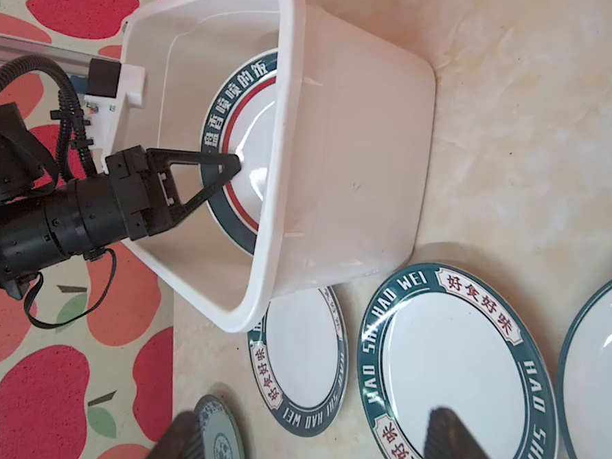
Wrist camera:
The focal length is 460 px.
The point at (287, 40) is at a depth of 25.8 centimeters.
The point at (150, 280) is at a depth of 86.9 centimeters.
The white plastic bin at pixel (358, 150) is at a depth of 32.9 centimeters.
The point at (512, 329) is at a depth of 33.5 centimeters.
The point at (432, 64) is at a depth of 39.1 centimeters.
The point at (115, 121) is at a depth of 38.5 centimeters.
